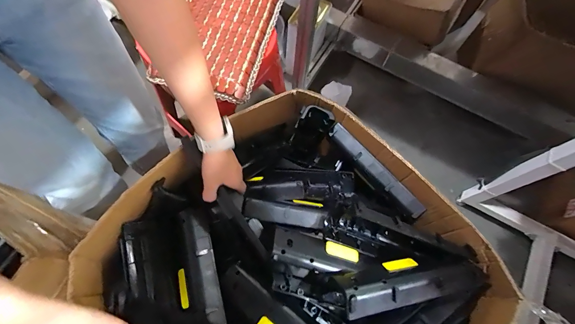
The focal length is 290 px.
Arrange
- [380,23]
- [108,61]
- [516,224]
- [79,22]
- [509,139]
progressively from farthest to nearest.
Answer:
1. [380,23]
2. [509,139]
3. [516,224]
4. [108,61]
5. [79,22]

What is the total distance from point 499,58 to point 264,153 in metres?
0.945

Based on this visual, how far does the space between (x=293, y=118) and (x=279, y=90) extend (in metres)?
0.192

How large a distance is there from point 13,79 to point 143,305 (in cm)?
38.9

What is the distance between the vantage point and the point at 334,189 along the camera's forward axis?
0.618m

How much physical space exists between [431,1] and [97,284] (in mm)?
1372

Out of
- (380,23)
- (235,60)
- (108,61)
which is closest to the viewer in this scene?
(108,61)

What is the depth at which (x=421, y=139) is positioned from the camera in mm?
1246

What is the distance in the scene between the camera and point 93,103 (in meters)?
0.512

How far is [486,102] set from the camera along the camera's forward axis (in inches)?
42.11

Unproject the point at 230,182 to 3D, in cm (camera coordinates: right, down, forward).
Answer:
(-9.4, 3.3, 47.7)

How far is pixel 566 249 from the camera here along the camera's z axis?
89.8cm

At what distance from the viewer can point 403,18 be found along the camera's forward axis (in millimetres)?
1144

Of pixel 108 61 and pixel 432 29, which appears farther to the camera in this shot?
pixel 432 29

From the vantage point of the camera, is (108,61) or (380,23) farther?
(380,23)

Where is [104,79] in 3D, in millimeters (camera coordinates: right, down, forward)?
(-312, -140, 493)

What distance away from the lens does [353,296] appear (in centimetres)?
40.7

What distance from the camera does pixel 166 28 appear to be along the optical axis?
315 millimetres

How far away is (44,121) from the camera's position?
0.440 metres

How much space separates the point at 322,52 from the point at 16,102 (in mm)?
1017

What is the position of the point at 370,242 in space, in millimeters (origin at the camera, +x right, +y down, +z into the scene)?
(149, 144, 519)

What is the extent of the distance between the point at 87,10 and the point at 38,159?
0.743 feet

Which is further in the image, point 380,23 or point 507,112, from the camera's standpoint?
point 380,23
